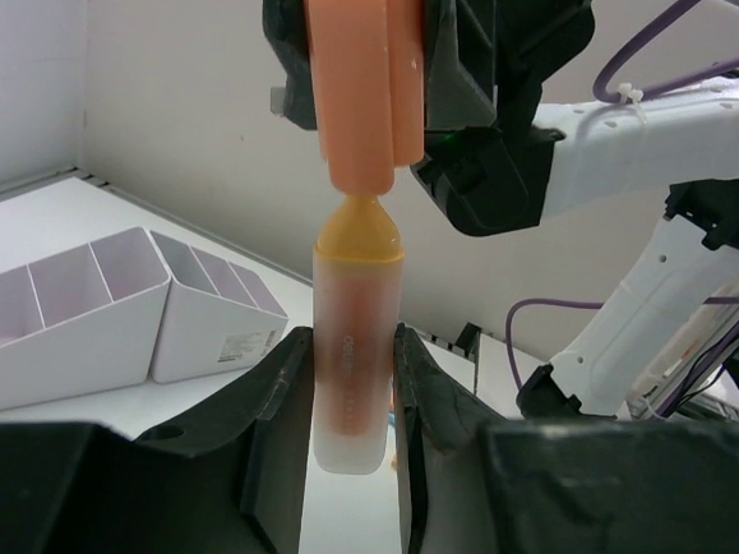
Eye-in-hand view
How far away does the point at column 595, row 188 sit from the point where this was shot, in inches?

12.1 in

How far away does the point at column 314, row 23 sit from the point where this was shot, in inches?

3.7 in

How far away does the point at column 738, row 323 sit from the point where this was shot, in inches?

27.4 in

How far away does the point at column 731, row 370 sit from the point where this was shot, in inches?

49.9 in

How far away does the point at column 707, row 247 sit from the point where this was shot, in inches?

15.3 in

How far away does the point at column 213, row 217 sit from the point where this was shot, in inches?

33.8 in

